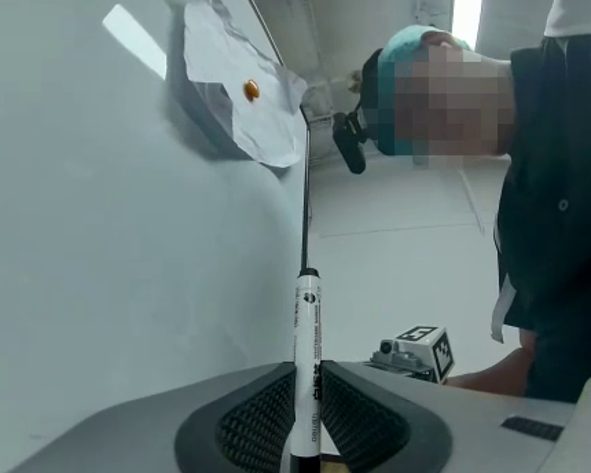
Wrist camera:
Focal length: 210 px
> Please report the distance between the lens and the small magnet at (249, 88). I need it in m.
about 0.259 meters
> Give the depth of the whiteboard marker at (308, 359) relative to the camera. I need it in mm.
about 104 millimeters
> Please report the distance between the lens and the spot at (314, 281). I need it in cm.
about 12.8 centimeters
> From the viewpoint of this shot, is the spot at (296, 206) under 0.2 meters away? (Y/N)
N
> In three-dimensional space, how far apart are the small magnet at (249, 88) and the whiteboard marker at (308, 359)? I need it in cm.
about 32.2 centimeters
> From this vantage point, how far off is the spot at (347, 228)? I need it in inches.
about 78.5 inches
